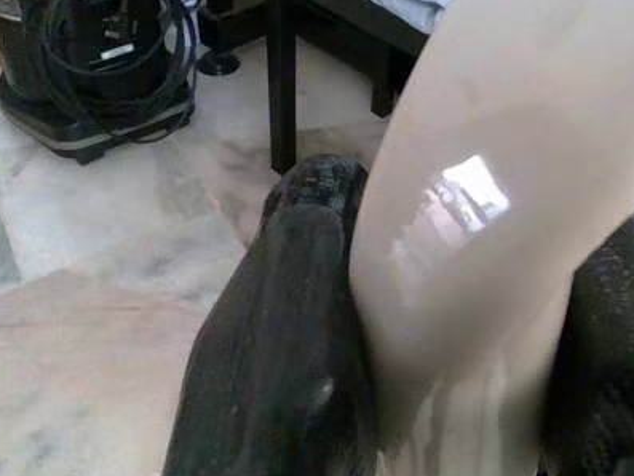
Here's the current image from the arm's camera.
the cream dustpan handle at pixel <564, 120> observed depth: 8 centimeters
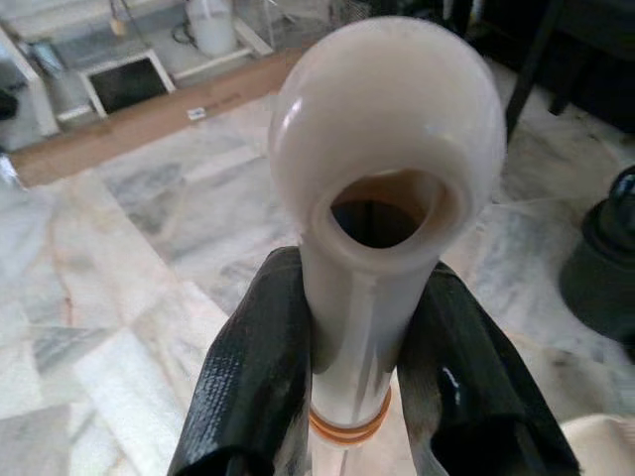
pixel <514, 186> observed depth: 107 centimeters
